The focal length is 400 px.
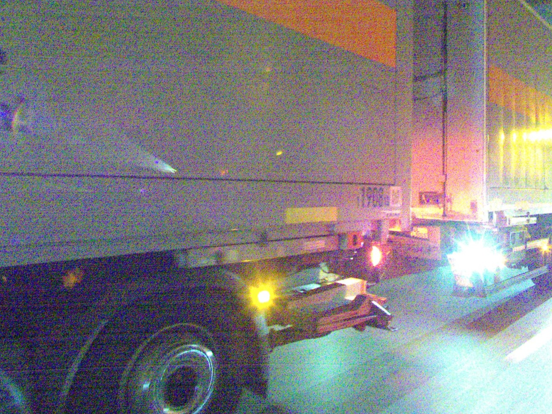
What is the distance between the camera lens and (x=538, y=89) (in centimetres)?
562

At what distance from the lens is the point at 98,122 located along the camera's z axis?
5.56 feet

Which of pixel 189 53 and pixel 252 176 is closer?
pixel 189 53

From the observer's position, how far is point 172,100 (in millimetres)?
1931

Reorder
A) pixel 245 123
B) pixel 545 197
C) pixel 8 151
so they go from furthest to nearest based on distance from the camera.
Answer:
pixel 545 197 > pixel 245 123 > pixel 8 151

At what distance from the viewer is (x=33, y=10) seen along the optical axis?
149cm

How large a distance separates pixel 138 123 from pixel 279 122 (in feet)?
2.97

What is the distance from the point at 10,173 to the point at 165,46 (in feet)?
2.85

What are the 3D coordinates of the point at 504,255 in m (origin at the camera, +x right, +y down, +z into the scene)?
(2.91, 0.58, 5.30)

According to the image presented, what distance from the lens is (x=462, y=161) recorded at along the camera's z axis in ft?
15.3

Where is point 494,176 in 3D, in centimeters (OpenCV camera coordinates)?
(245, -33, 462)

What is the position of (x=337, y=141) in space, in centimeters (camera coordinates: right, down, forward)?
(42, -44, 280)

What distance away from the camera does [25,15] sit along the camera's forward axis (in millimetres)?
1473

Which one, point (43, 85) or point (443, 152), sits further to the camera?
point (443, 152)

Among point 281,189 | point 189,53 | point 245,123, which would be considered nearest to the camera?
point 189,53

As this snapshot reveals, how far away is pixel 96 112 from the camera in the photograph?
164 cm

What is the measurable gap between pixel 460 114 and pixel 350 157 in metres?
2.47

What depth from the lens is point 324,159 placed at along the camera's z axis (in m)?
2.69

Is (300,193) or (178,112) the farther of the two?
(300,193)

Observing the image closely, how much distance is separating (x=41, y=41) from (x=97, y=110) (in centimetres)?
31

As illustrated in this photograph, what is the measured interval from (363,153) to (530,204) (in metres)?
3.75

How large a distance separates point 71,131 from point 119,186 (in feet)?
0.96

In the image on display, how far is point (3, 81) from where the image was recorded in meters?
1.44
